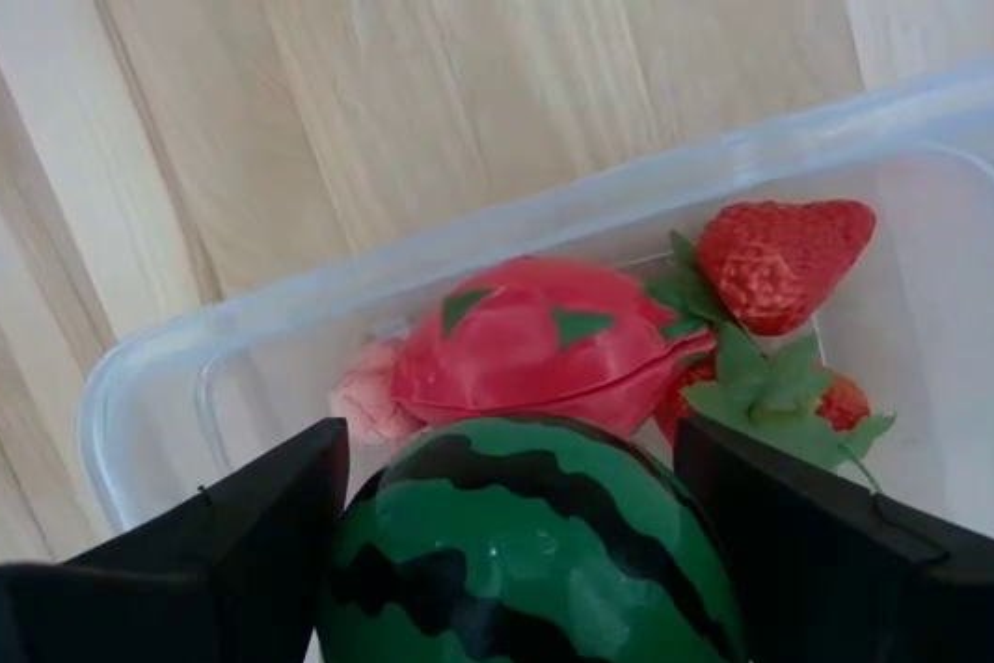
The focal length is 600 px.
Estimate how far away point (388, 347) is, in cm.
16.9
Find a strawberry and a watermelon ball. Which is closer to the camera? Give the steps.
Strawberry: at (775, 254), depth ≈ 12.9 cm
Watermelon ball: at (527, 557), depth ≈ 6.6 cm
Compare the depths: 6.6 < 12.9
Answer: watermelon ball
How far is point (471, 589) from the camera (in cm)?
6.6
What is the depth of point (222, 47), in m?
0.177
